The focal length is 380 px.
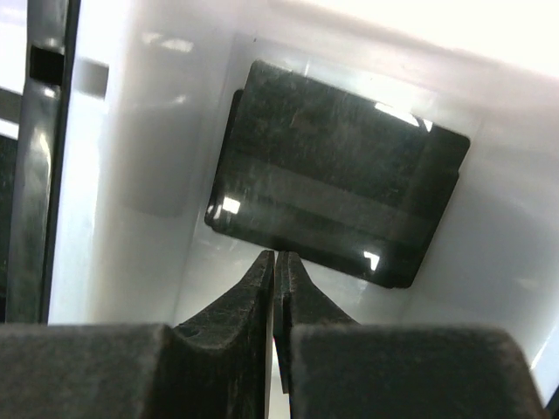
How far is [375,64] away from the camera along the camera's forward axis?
0.134 metres

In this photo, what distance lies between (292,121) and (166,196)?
0.054m

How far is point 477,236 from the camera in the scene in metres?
0.140

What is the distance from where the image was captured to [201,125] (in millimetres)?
144

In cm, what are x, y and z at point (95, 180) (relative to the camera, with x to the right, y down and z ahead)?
(-3.9, -0.6, 8.2)

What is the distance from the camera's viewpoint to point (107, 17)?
74 mm

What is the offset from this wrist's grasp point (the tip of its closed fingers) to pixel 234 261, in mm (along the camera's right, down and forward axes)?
(-19, 3, 15)

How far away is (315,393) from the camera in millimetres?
30

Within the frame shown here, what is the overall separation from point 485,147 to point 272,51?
8.5 cm

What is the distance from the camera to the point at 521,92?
0.128 meters

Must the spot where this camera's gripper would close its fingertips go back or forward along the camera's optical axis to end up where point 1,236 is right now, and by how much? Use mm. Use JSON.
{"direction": "forward", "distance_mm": 26}

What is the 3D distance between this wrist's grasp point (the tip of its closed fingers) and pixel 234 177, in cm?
3.6

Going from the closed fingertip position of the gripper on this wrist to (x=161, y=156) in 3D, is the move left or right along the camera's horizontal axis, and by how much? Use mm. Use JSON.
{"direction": "left", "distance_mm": 39}

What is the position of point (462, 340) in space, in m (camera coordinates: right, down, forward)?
(0.016, 0.012, 0.032)

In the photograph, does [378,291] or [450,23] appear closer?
[450,23]

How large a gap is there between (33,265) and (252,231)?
0.269 feet

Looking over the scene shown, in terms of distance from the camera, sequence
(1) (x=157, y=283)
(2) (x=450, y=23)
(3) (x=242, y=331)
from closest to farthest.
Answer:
1. (3) (x=242, y=331)
2. (2) (x=450, y=23)
3. (1) (x=157, y=283)

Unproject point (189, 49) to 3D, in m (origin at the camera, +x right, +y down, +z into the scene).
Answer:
(-0.029, -0.052, 0.124)

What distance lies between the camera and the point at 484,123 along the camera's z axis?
134 mm

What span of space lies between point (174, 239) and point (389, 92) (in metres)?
0.101

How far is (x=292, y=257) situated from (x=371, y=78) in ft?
0.231

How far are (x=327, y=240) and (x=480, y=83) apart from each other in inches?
3.17

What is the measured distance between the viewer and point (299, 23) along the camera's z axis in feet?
0.439

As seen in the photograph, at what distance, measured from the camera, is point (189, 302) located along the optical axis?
0.571 ft

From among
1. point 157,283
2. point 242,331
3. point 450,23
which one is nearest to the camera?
point 242,331

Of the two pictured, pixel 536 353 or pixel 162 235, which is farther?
pixel 162 235

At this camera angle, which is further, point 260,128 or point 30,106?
point 260,128
